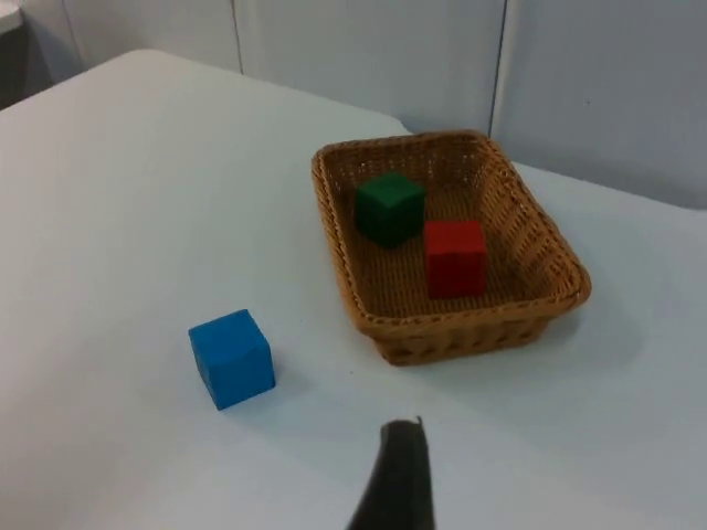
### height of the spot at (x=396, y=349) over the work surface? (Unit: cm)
3 cm

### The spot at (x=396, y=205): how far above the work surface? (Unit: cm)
6 cm

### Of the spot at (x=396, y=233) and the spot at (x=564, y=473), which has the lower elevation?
the spot at (x=564, y=473)

